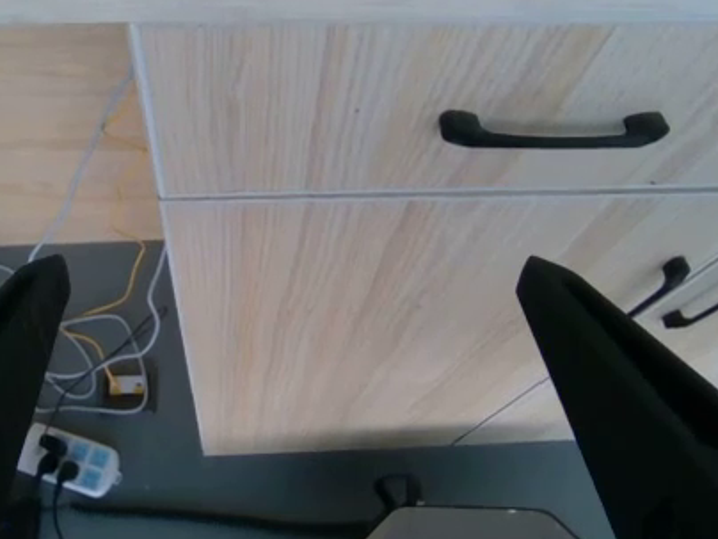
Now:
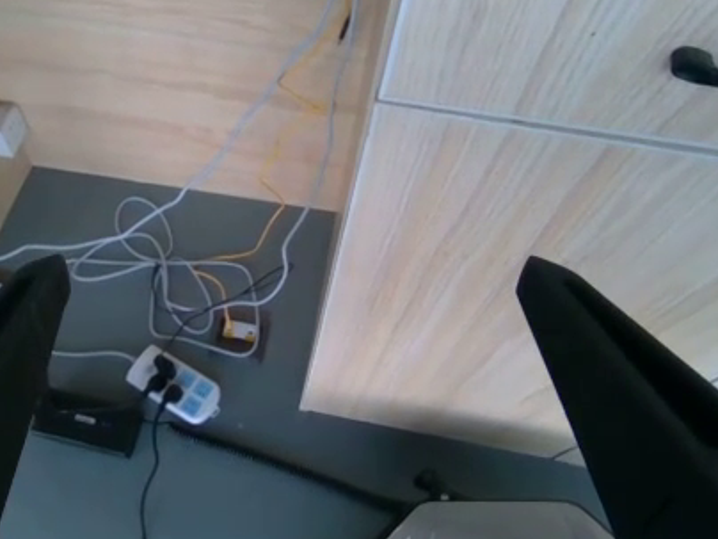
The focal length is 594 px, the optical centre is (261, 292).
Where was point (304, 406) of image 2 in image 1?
[208, 452]
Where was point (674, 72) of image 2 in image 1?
[444, 136]
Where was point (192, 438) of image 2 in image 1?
[98, 514]
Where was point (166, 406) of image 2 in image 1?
[63, 486]
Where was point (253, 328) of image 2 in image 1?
[140, 379]
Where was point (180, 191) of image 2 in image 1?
[34, 248]
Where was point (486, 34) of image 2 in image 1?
[248, 125]
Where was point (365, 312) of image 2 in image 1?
[230, 371]
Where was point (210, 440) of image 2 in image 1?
[118, 510]
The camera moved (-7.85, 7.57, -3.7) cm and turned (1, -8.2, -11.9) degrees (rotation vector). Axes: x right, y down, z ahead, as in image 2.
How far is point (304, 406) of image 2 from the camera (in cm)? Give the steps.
In image 1: (208, 452)
Lens distortion: small
With the camera's turn undone = (208, 452) rotated by (-1, 8.2, 11.9) degrees = (260, 456)
Shift in y = 456 - 406 = 50 px
Pixels from centre = 456 - 292 = 164 px
Depth = (focal length * move down - pixels from centre * move ahead) / shift = (594 * 7.57 - 164 * (-3.7)) / 50 = (4496.58 - (-606.8)) / 50 = 5103.38 / 50 = 102.1 cm
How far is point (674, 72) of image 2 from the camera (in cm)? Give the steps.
In image 1: (444, 136)
Lens distortion: small
With the camera's turn undone = (444, 136) rotated by (-1, 8.2, 11.9) degrees = (570, 190)
Shift in y = 190 - 72 = 118 px
Pixels from centre = 190 - 292 = -102 px
Depth = (focal length * move down - pixels from centre * move ahead) / shift = (594 * 7.57 - (-102) * (-3.7)) / 118 = (4496.58 - 377.4) / 118 = 4119.18 / 118 = 34.9 cm
